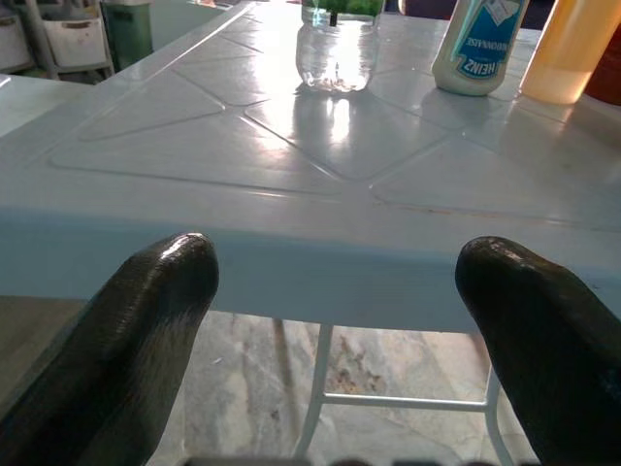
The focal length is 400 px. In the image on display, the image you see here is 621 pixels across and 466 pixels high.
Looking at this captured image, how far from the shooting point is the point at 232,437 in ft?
2.740

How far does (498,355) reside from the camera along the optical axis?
8.6cm

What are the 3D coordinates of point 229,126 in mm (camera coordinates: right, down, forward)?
(-49, -61, 229)

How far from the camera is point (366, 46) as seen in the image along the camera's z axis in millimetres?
284

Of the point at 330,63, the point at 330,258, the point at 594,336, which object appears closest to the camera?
the point at 594,336

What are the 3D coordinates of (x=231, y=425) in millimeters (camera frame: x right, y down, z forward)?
(-179, 418, 855)

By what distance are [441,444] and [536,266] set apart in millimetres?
936

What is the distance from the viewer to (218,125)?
22.8 cm

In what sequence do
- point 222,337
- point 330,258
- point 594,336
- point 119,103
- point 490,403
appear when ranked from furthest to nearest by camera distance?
point 222,337 → point 490,403 → point 119,103 → point 330,258 → point 594,336

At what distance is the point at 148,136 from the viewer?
0.205 m

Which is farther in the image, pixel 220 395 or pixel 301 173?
pixel 220 395

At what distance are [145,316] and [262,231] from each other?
8.3cm

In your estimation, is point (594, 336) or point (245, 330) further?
point (245, 330)

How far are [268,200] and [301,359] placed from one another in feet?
2.928

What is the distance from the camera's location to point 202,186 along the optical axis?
0.169m

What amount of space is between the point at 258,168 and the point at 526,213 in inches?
4.93

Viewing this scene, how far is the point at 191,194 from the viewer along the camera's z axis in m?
0.162

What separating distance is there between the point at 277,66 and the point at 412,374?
84.9cm

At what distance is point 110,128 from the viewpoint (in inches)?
8.25

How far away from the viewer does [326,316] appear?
6.13 inches

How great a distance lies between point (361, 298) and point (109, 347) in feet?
0.344

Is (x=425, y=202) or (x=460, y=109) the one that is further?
(x=460, y=109)

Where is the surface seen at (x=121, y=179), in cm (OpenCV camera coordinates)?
(-8.1, -2.3, 16.7)
